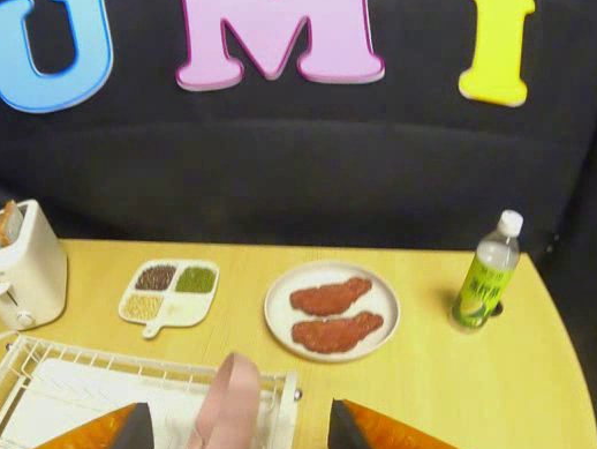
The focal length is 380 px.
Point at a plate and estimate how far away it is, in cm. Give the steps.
Pixel: (323, 272)
Endpoints: (264, 311), (399, 311)
Size in the image = 399 − 264 = 135 px
Physical size ≈ 20.4 cm
Distance = focal length × physical size / size in the image = 380 × 20.4 / 135 = 57.4 cm
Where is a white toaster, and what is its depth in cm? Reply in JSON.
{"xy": [21, 275], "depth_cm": 49.8}
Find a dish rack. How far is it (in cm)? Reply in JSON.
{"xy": [57, 384], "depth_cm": 46.4}
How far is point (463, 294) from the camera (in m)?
0.474
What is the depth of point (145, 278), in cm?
63.9
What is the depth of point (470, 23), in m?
0.431
